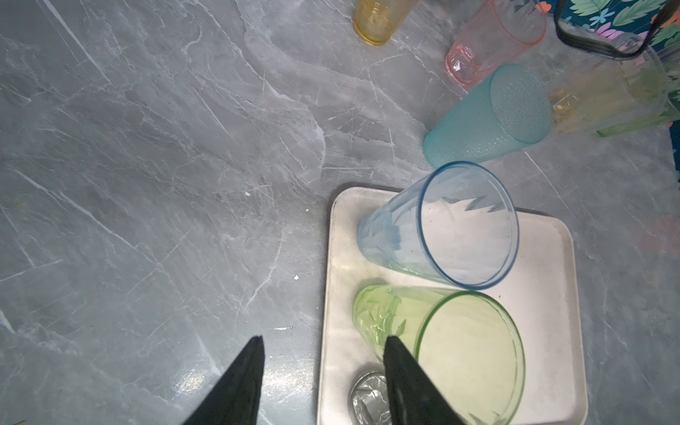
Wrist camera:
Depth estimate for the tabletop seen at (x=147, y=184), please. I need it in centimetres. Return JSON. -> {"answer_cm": 24.8}
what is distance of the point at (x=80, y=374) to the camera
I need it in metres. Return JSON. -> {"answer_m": 0.214}
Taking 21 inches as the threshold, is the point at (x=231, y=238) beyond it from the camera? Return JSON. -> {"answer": false}
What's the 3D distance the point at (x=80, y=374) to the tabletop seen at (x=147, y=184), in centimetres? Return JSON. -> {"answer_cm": 17.2}
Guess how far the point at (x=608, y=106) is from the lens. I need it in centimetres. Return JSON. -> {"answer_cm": 35.8}
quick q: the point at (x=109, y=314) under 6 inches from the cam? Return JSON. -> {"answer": false}
